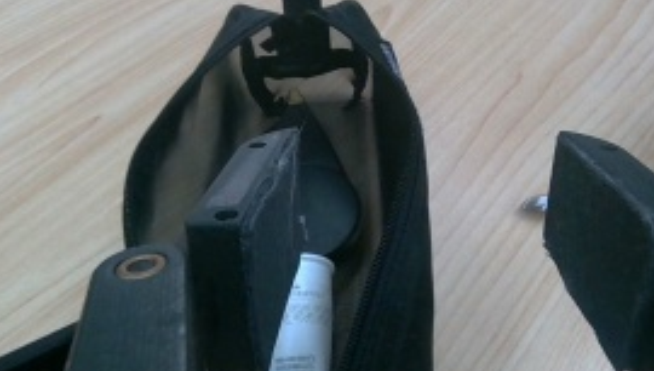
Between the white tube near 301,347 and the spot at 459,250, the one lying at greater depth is the spot at 459,250.
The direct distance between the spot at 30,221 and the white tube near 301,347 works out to 6 in.
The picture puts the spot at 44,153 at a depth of 11 in.
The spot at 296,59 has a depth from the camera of 10 in.
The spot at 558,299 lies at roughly 8 in from the camera.
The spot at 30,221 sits 10 in from the camera.
